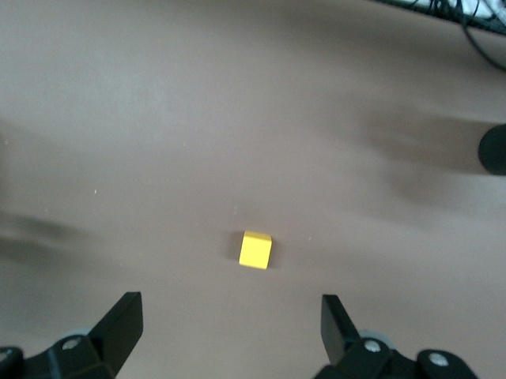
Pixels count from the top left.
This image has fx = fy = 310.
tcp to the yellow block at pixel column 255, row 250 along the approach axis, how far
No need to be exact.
Still 36 cm.
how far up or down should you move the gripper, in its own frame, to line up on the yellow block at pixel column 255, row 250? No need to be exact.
The gripper should go 9 cm down.
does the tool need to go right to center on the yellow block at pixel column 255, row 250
Yes
